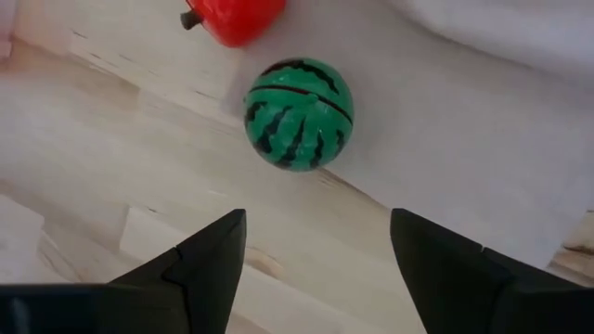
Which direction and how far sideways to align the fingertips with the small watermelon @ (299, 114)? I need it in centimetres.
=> left 0.9 cm
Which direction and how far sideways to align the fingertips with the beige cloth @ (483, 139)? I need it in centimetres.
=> right 10.2 cm
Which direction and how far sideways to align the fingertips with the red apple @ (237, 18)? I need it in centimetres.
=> left 4.3 cm
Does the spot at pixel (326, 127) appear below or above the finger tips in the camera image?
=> above
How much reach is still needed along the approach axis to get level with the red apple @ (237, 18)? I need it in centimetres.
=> roughly 8.8 cm
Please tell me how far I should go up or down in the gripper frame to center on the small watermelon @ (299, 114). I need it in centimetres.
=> up 2.9 cm
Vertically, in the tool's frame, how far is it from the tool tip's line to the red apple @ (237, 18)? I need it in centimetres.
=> up 7.6 cm
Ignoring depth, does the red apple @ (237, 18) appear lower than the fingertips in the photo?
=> no
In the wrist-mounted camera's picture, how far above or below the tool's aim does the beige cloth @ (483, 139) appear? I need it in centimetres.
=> up 1.0 cm
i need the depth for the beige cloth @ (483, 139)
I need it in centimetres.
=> roughly 18.0 cm
